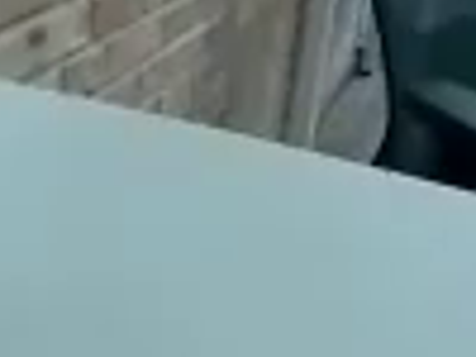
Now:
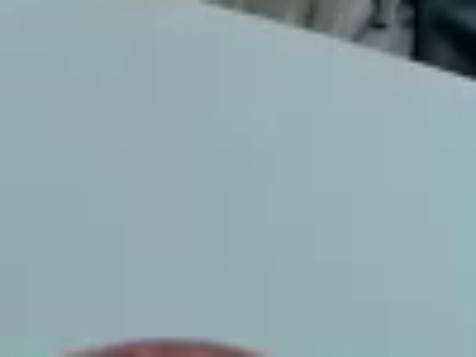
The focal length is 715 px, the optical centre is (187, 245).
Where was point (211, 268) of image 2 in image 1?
out of view
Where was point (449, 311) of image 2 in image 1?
out of view
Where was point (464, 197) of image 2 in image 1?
[413, 303]
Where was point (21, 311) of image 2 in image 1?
out of view
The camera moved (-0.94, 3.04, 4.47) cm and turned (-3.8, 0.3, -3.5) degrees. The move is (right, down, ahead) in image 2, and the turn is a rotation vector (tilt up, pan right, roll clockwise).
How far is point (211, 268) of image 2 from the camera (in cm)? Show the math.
Match in image 1: out of view, so can't triangulate
Depth: about 22.4 cm
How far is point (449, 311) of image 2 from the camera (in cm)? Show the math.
Match in image 1: out of view, so can't triangulate
Depth: about 21.9 cm
